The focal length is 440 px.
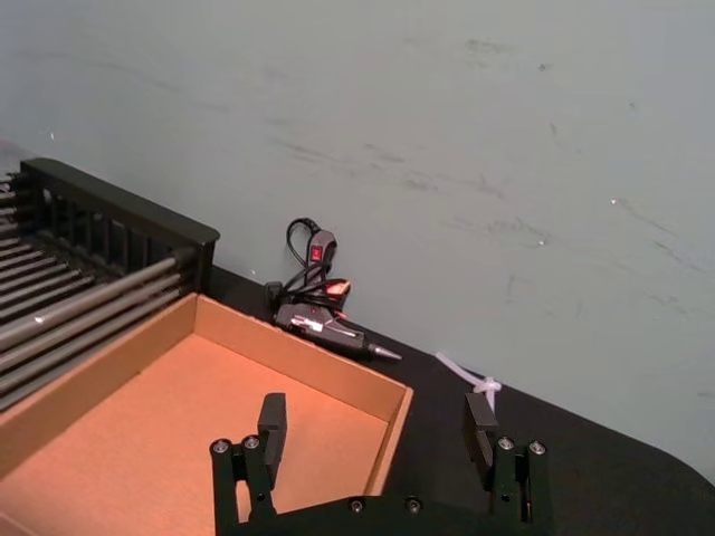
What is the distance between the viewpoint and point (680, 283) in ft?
1.17

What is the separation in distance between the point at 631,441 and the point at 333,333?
0.30 m

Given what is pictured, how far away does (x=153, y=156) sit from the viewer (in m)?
0.48

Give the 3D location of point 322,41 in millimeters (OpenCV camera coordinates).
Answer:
(-33, -202, 380)

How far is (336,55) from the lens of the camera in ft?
1.25

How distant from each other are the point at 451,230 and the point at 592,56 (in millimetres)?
169

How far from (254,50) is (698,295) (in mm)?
439

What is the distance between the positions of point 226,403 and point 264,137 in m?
0.25

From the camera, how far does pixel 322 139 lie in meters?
0.41

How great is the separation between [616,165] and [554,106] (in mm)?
67

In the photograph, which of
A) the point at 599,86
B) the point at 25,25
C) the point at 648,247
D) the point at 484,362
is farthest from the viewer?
the point at 25,25

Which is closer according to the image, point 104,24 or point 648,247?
point 648,247

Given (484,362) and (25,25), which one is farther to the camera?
(25,25)

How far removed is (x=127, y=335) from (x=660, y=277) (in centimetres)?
41.8

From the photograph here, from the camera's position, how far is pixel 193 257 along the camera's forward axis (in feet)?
1.18

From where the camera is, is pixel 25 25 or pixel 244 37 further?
pixel 25 25

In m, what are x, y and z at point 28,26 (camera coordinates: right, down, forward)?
(-0.364, -0.273, 0.480)

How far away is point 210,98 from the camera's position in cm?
43.5

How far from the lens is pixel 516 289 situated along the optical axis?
0.40 m

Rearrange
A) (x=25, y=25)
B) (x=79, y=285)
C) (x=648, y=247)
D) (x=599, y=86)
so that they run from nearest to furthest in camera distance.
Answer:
(x=599, y=86), (x=648, y=247), (x=79, y=285), (x=25, y=25)

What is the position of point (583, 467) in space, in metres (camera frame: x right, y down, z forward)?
(0.190, 0.164, 0.371)

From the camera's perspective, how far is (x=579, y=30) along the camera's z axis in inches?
12.52

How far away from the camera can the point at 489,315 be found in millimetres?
420
